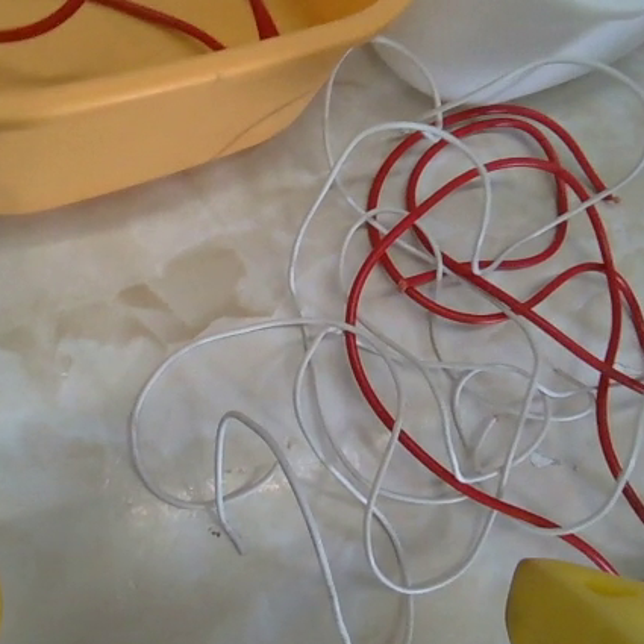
Q: how far are the fingertips from the orange bin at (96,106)?
93 millimetres

